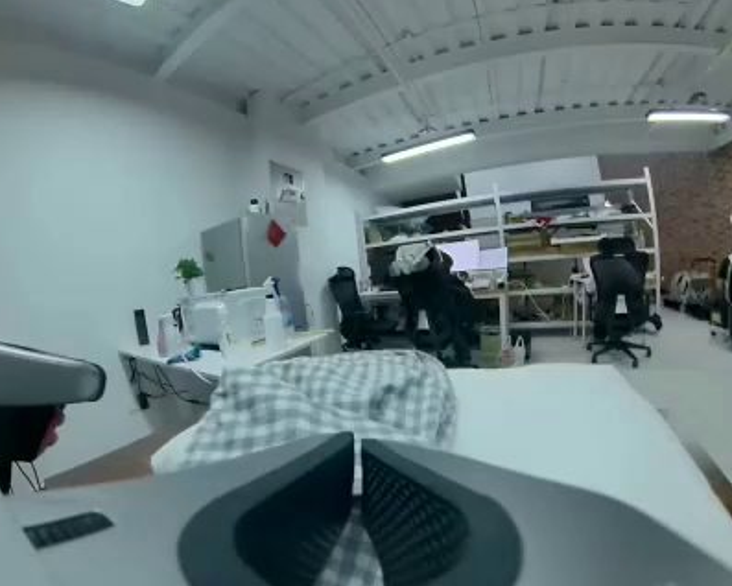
Estimate the camera's range to pixel column 268, row 148. No need to be exact.
Answer: 7ft
Which is nearer to us in this shot, pixel column 327, row 262 or pixel column 200, row 308?
Answer: pixel column 200, row 308
How far does the camera sit from pixel column 507, row 135? No need to be exact.
Answer: 11ft
Can you tell how far pixel column 565, row 236 is from the camera? No need to be exact.
Answer: 9ft
Camera-to-pixel column 229, row 181 range? No need to be exact.
Answer: 7ft
Looking at this photo, what's the depth of pixel column 391, row 69? No need to be exact.
Answer: 6ft
What's the 3D distance pixel column 327, row 262 to pixel column 565, row 236? No need to be exact.
Answer: 9ft
